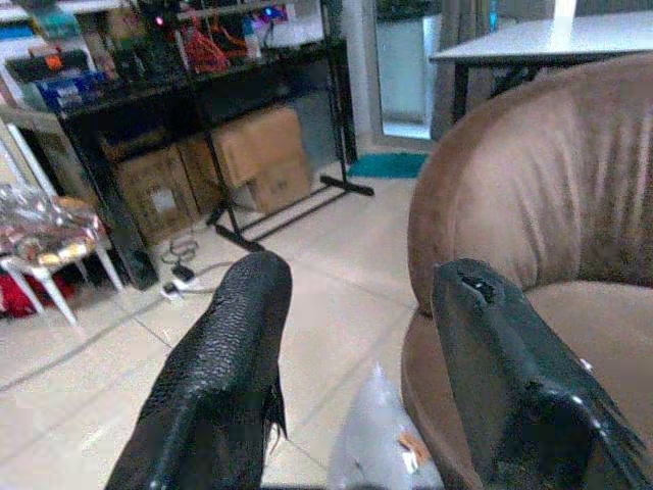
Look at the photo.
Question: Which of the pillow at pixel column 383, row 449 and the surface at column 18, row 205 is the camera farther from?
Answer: The surface at column 18, row 205.

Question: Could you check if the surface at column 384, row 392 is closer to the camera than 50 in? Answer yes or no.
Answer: yes

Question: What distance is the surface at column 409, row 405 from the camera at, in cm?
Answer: The surface at column 409, row 405 sits about 65.0 cm away.

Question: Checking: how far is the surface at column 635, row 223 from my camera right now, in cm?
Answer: Around 71.1 cm.

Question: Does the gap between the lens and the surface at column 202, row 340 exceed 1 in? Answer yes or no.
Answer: yes

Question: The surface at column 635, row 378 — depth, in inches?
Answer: The camera is 21.8 in from the surface at column 635, row 378.

